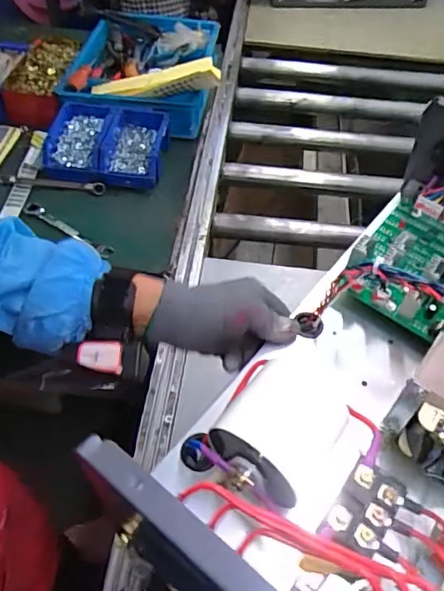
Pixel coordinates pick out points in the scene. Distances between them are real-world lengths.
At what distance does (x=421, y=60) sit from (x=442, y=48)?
0.197 feet

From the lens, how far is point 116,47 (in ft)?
3.601

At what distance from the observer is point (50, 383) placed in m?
1.160

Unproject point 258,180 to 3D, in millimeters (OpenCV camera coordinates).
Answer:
(74, -235, 1018)

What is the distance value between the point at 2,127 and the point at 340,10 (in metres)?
0.973

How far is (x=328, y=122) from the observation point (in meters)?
1.194

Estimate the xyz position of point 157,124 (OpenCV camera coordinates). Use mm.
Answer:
(-122, -322, 944)

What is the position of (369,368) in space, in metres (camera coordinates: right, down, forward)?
(0.139, 0.068, 0.479)

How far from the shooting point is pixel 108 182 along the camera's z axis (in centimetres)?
89.8

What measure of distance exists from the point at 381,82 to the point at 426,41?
0.179 metres

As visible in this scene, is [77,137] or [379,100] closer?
[77,137]

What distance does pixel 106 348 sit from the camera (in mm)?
445

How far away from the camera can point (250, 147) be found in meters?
1.133

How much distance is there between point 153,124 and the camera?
946mm

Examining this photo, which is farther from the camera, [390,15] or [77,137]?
[390,15]

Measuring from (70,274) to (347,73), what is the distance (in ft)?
3.578

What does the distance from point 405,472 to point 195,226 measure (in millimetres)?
589

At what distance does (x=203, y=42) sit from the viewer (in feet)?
3.606

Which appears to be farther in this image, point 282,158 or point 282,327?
point 282,158

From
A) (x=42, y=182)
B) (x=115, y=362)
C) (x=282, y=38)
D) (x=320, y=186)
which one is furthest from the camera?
(x=282, y=38)

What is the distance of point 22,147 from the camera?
37.59 inches

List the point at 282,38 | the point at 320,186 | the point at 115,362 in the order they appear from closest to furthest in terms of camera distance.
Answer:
1. the point at 115,362
2. the point at 320,186
3. the point at 282,38

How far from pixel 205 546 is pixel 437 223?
0.432 meters
